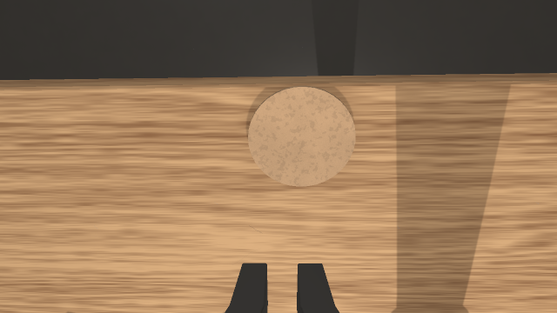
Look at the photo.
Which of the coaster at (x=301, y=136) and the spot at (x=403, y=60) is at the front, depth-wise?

the coaster at (x=301, y=136)

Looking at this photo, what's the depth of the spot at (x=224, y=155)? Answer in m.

0.29 m

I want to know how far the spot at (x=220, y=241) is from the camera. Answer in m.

0.33 m

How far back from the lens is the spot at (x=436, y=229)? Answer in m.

0.32 m

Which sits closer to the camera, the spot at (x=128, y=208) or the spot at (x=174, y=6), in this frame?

the spot at (x=128, y=208)

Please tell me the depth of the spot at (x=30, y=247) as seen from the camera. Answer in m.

0.34 m

